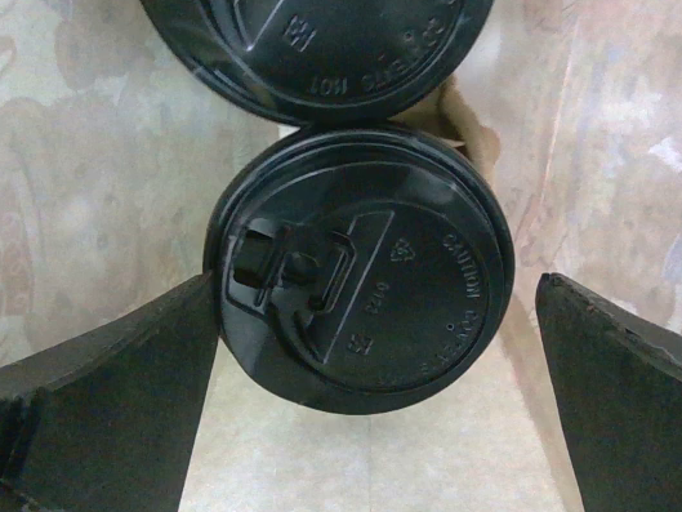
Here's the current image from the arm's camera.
(1) Please work out how wide the black lid located at <357, 252> is. Give it in centimetres.
Solution: 7.6 centimetres
